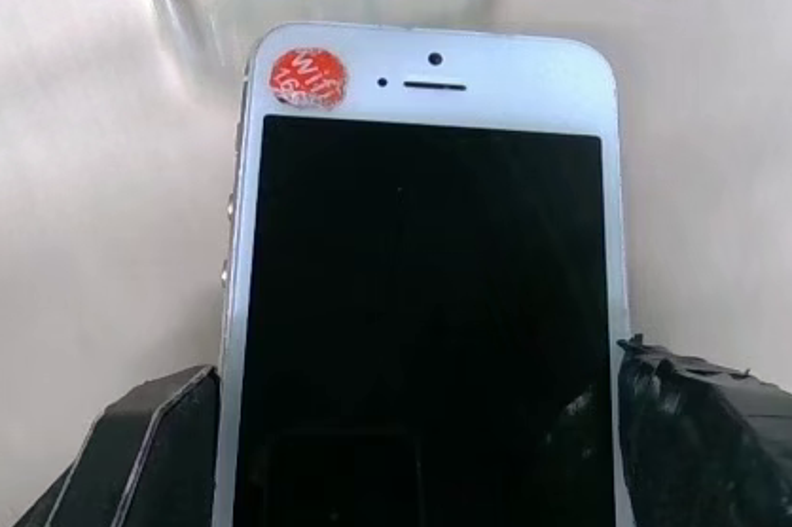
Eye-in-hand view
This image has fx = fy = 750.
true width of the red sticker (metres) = 0.011
